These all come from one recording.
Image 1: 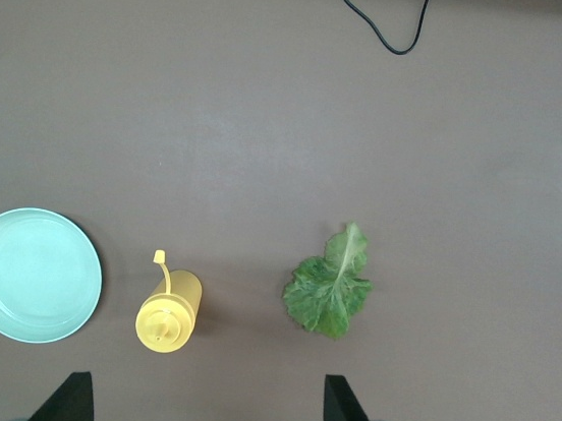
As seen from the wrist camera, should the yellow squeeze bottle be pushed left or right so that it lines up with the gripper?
right

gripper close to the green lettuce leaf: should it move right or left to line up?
right

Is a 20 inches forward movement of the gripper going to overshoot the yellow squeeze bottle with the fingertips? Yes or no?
Yes.

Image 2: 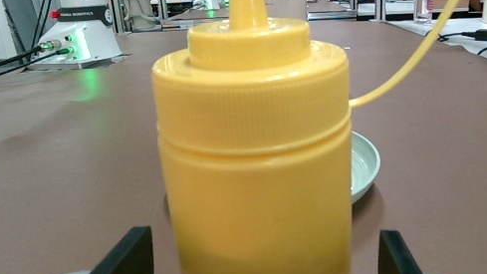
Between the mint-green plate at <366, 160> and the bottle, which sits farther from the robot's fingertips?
mint-green plate

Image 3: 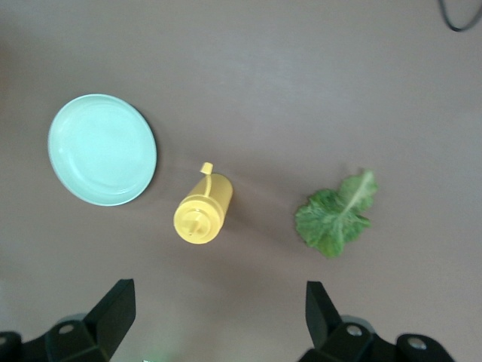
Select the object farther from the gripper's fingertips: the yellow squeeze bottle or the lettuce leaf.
lettuce leaf

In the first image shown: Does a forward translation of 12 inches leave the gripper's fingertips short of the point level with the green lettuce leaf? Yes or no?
Yes.

